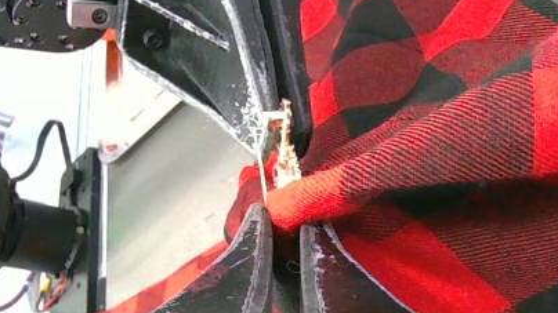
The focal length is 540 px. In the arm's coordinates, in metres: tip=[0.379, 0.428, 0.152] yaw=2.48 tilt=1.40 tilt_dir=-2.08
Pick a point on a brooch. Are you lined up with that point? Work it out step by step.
Brooch: at (283, 148)
Going straight down, the gripper lands at: (397, 255)
Gap right in the image ≈ 0.006 m (measured in the arm's xy plane; from this camera angle, the point appears left of the landing spot)
Gap up in the image ≈ 0.016 m
Image right, in the arm's axes = (cos(yaw), sin(yaw)) = (cos(2.48), sin(2.48)) = (-0.789, 0.614)
Image up, in the arm's axes = (-sin(yaw), cos(yaw)) = (-0.614, -0.789)
Move = gap right × image right + gap up × image up = 0.006 × (-0.789, 0.614) + 0.016 × (-0.614, -0.789) = (-0.015, -0.009) m
Target = tip + move = (0.379, 0.428) + (-0.015, -0.009) = (0.364, 0.419) m
Length of the move = √((-0.015)² + (-0.009)²) = 0.017 m
Lined up (within 0.02 m)? 0.017 < 0.02, so yes
